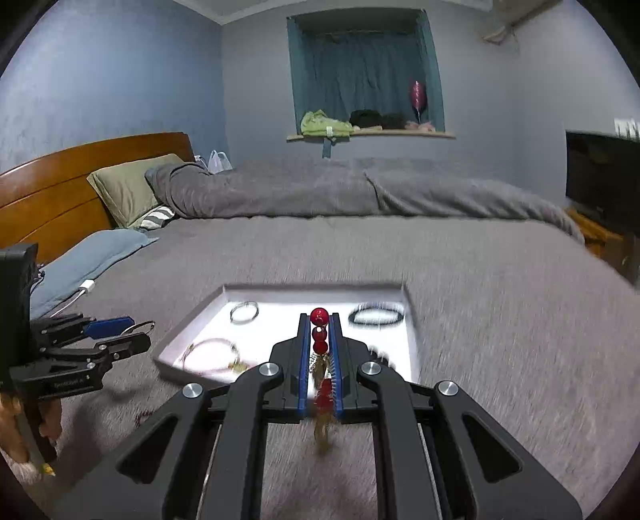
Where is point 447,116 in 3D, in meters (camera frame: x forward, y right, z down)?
(1.768, 1.212, -1.363)

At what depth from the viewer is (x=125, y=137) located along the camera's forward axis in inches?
40.55

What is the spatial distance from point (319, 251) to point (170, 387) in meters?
0.408

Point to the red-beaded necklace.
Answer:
[319,316]

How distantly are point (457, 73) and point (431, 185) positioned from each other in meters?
1.975

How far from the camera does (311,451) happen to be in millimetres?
158

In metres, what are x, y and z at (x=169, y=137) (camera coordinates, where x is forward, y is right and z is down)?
(1.408, -1.091, -0.925)

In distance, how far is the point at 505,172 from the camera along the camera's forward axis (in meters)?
1.810

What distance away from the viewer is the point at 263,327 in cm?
33.0

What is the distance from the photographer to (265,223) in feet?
2.657

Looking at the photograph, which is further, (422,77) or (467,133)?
(422,77)

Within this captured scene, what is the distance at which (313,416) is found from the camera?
0.190 meters

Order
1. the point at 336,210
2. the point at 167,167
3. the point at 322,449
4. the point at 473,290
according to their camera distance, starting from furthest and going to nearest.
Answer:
the point at 167,167, the point at 336,210, the point at 473,290, the point at 322,449

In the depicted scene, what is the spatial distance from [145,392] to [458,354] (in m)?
0.368

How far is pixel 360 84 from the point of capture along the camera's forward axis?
2288 mm

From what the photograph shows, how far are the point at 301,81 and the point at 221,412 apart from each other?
8.977ft

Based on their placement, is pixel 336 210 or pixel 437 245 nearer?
pixel 437 245

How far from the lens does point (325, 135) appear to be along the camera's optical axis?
6.842 feet
